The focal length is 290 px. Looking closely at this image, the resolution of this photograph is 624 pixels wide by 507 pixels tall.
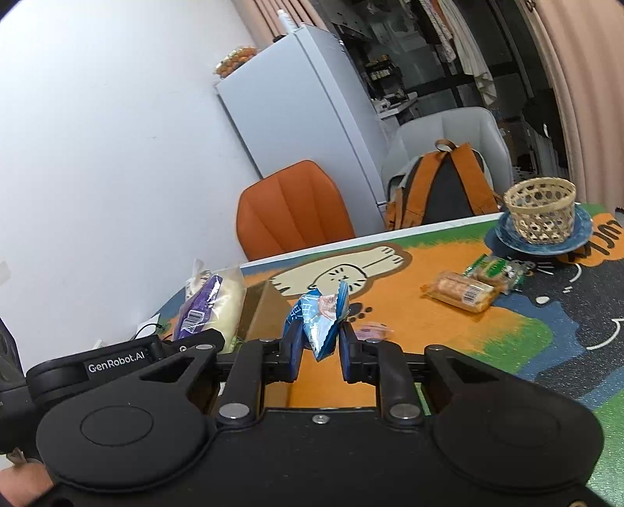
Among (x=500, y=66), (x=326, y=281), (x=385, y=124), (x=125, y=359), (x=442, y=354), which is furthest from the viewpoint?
(x=500, y=66)

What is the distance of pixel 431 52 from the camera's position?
2344 mm

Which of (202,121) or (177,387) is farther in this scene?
(202,121)

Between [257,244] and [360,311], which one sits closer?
[360,311]

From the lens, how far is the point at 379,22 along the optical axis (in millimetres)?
2424

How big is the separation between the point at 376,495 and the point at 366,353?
63mm

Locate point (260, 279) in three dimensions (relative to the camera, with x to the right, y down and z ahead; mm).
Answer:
(-140, 53, 675)

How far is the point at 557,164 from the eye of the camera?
1189 millimetres

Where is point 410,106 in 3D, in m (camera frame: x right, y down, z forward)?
(0.764, -1.275, 2.150)

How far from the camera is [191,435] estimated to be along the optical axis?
45 millimetres

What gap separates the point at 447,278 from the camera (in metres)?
0.349

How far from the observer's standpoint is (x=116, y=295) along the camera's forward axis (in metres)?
0.740

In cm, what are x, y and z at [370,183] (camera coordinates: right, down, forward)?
(20.5, -30.3, 115.9)

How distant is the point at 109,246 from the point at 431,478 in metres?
0.979

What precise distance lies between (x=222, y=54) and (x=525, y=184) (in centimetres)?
153.5

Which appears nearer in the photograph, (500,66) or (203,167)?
(203,167)

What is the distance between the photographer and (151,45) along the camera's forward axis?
0.854 metres

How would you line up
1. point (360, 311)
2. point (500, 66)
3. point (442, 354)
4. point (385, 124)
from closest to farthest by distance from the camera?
point (442, 354)
point (360, 311)
point (385, 124)
point (500, 66)

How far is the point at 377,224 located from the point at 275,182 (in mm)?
477

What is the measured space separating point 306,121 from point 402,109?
37.53 inches

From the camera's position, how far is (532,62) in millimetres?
1625

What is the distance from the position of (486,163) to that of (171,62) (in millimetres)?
1296

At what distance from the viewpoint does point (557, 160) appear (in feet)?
3.875
